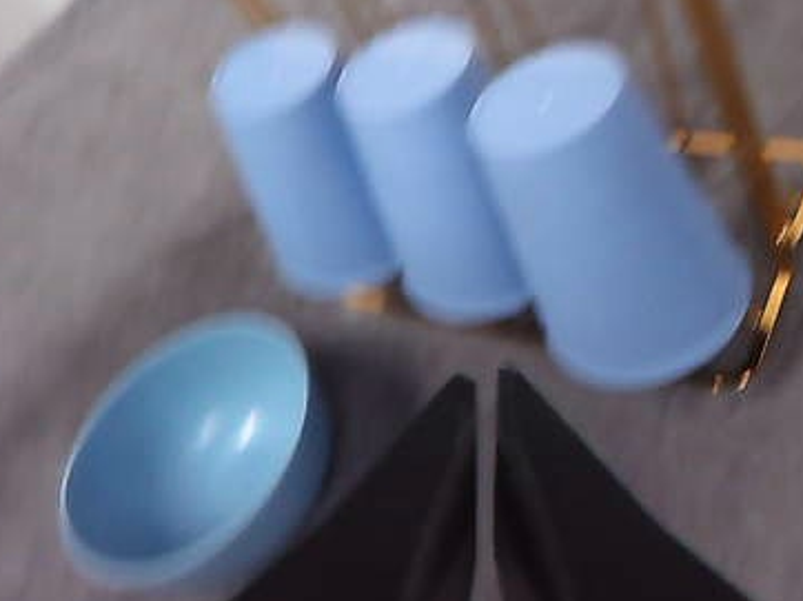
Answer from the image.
<question>How far does the cup located at (637, 276) sit from the gripper fingertips?</question>
<answer>22.3 cm</answer>
<question>What is the forward (approach-axis) distance from the jaw tips to the bowl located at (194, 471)?</question>
<answer>28.1 cm</answer>
<question>which way to nudge the arm for the bowl, left or right</question>
<answer>left</answer>
<question>Gripper vs the bowl in the camera picture: move up or move down to point straight at it?</question>
<answer>down</answer>
